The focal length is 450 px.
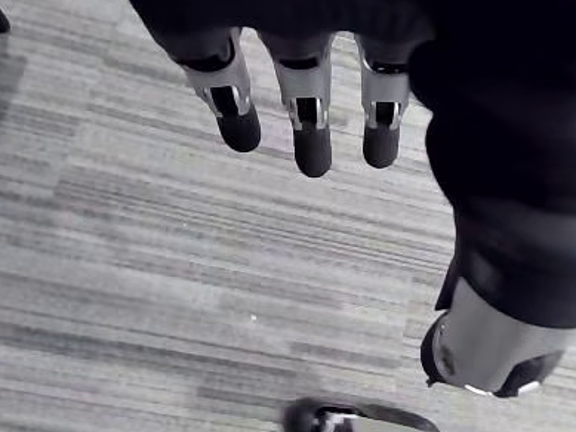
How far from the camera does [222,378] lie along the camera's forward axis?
1.790 ft

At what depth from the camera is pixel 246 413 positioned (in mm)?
538

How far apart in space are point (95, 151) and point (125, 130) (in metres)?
0.042

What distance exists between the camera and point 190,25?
100mm

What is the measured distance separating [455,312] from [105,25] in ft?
2.123

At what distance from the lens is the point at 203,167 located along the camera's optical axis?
1.955 feet

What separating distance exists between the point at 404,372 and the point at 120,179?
0.423m

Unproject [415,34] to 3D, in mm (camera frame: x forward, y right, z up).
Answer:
(73, 21, 30)

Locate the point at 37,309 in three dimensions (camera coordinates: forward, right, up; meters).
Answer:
(0.565, -0.277, -0.107)

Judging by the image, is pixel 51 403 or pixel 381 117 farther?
pixel 51 403

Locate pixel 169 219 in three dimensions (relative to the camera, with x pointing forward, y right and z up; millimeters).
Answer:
(583, -142, -5)

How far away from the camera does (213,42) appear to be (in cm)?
12.0

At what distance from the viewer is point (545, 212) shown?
0.199ft

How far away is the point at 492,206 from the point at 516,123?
0.015m

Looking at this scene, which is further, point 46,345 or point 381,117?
point 46,345

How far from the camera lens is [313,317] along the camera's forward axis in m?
0.559

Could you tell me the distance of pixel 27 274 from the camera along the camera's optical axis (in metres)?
0.572

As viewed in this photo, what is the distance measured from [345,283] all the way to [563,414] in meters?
0.337

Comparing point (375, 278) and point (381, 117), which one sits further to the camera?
point (375, 278)

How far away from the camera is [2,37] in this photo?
62.8 cm

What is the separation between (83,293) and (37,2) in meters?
0.377
